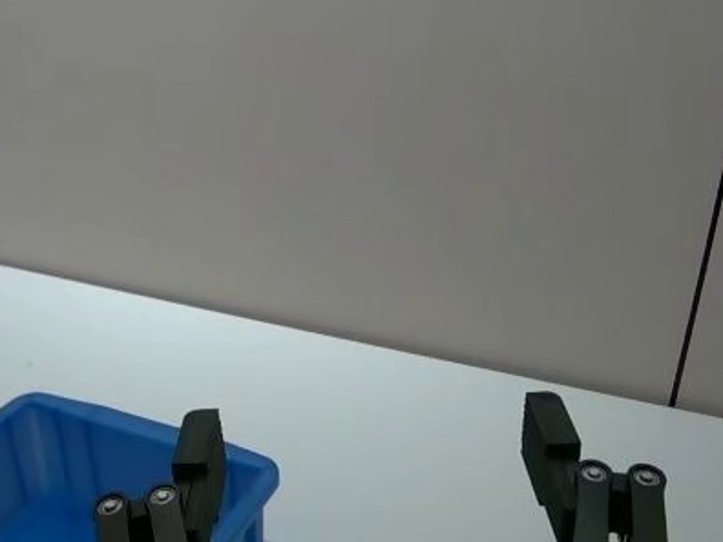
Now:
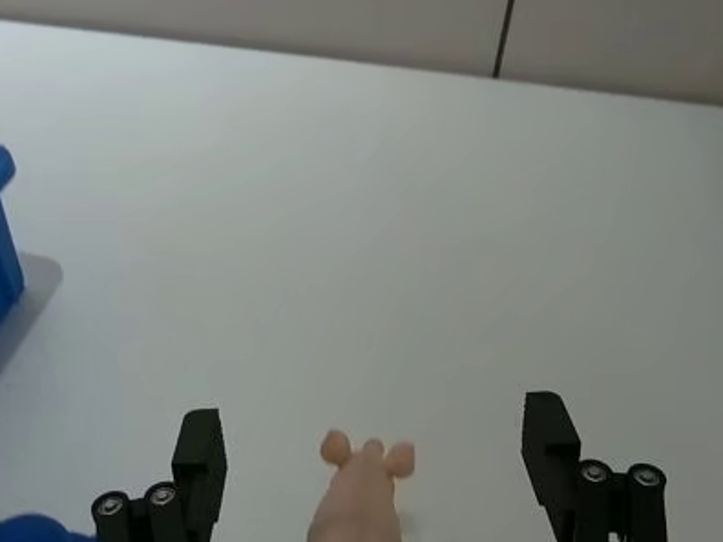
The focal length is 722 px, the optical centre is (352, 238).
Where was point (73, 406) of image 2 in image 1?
out of view
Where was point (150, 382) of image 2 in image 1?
out of view
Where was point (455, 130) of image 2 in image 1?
[632, 459]
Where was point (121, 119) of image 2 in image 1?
[341, 419]
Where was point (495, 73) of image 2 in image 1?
[672, 403]
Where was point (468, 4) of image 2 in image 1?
[645, 341]
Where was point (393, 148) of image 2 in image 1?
hidden
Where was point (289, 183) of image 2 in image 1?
[480, 497]
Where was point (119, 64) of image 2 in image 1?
[341, 367]
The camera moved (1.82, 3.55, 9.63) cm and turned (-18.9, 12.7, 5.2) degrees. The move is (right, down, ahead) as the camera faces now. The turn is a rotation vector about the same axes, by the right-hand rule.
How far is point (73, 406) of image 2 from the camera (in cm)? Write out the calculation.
Match in image 1: out of view, so can't triangulate
Estimated depth: about 29.0 cm
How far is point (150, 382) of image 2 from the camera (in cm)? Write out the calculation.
Match in image 1: out of view, so can't triangulate
Estimated depth: about 30.2 cm
